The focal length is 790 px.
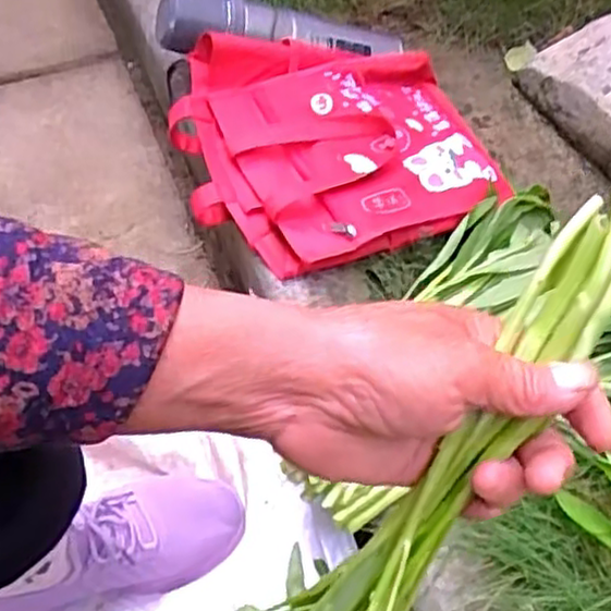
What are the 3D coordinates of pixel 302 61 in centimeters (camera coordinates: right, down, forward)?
(-0.4, -25.8, 82.1)

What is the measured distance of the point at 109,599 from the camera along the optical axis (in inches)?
27.01

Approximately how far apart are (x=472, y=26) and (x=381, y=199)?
0.406m

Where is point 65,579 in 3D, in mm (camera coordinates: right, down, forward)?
(-186, 213, 629)

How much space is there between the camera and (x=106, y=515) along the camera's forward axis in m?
0.655

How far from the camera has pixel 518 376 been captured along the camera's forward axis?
289 millimetres

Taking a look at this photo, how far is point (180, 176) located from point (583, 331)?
75.5 centimetres

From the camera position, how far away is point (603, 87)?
85.8 cm

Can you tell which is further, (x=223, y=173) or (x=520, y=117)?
(x=520, y=117)

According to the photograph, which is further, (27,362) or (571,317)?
(571,317)

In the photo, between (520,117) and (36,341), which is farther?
(520,117)

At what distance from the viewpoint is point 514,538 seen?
0.552 meters

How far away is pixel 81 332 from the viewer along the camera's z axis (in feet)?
0.867

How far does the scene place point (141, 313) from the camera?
271 millimetres

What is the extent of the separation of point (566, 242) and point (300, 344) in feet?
0.368

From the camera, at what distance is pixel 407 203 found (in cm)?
74.1

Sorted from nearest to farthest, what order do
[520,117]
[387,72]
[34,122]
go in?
[387,72]
[520,117]
[34,122]

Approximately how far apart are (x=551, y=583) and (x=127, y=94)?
81.9 centimetres

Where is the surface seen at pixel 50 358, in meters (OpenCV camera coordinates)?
(-0.084, 0.017, 0.261)

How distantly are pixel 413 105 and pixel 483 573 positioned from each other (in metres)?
0.488

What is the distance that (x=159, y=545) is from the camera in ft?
2.223

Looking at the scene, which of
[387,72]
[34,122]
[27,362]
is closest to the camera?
[27,362]

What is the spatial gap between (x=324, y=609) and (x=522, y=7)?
89.0 cm
